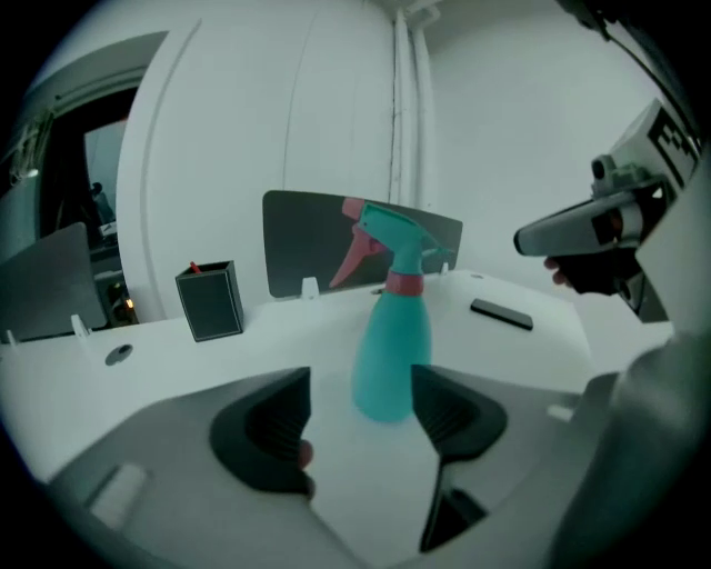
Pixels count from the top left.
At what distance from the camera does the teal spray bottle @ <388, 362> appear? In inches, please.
Roughly 4.8 in from the viewpoint.
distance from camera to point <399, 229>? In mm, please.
Roughly 115 mm from the viewpoint.
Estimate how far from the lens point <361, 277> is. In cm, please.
Looks like 47.0 cm.
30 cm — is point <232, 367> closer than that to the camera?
yes
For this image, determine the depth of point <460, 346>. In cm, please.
Estimated at 25.2 cm.
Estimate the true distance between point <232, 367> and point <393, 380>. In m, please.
That's roughly 0.209 m.
